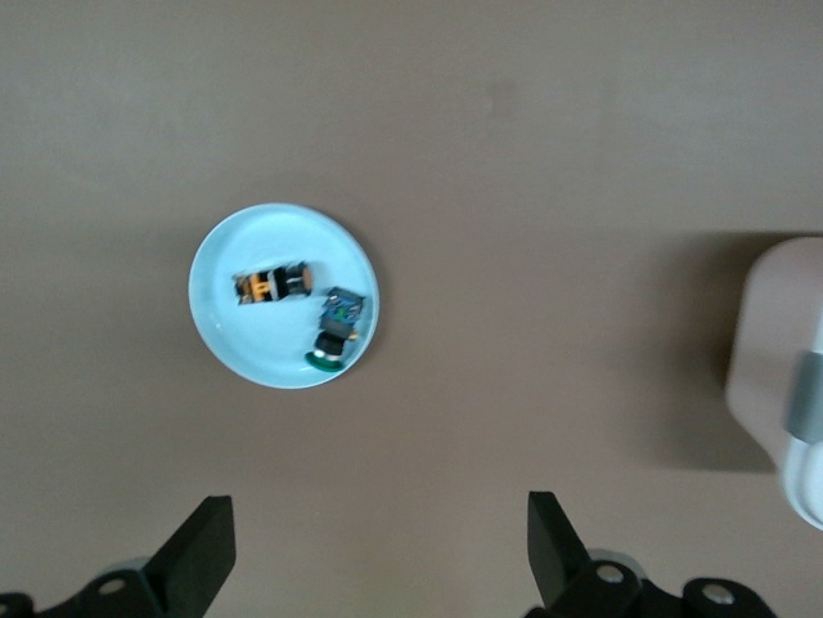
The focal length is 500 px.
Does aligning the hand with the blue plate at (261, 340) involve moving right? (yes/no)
No

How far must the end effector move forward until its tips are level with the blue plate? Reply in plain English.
Projected onto the approach axis, the distance from the fingertips to the blue plate comes to 13.7 inches.

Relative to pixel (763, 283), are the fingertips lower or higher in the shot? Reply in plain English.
In the shot, the fingertips appear lower than pixel (763, 283).

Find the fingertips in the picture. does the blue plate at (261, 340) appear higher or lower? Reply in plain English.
The blue plate at (261, 340) is higher in the picture.

